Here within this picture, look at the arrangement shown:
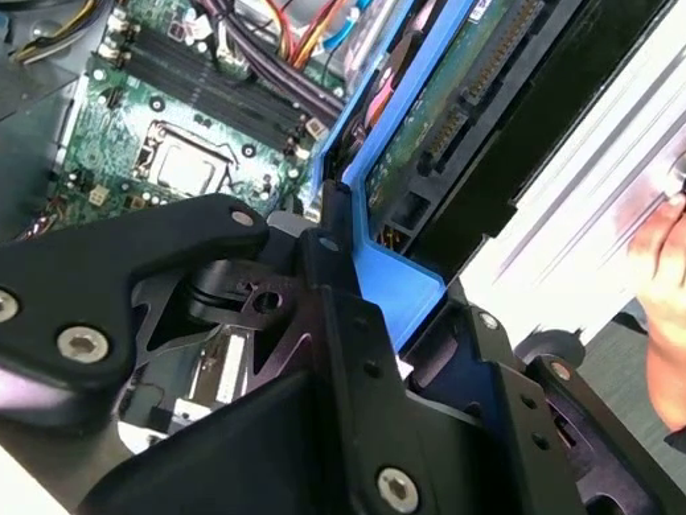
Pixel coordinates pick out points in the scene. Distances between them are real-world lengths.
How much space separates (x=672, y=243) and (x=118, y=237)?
0.46 meters

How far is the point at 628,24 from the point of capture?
111 mm

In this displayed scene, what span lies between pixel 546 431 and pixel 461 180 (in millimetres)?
64

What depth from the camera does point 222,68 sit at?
1.212ft

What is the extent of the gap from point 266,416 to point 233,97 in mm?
347

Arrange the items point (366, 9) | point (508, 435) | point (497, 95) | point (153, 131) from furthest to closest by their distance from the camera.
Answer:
point (153, 131)
point (366, 9)
point (497, 95)
point (508, 435)

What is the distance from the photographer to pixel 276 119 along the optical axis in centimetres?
39.2

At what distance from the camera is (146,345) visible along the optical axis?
0.10m

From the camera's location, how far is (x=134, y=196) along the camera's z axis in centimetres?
42.3

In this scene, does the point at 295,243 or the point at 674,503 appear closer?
the point at 674,503

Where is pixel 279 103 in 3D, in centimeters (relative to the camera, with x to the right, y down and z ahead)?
(-4.7, -11.3, 38.7)

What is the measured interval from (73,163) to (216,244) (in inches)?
14.57

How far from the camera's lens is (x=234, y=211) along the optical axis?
113 millimetres

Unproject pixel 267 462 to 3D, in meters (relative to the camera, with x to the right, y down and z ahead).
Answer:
(-0.010, 0.027, 0.067)

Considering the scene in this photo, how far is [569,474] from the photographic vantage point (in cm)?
8.2

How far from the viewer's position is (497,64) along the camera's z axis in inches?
4.71

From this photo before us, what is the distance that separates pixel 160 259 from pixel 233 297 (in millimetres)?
28

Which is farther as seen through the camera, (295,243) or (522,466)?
(295,243)

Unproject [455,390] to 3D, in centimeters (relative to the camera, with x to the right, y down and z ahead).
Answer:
(2.4, 2.9, 11.2)

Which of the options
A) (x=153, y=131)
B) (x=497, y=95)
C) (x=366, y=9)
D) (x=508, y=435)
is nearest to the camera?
(x=508, y=435)

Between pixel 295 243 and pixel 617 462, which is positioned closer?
pixel 617 462

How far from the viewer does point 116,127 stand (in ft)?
1.30

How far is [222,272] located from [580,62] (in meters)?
0.09
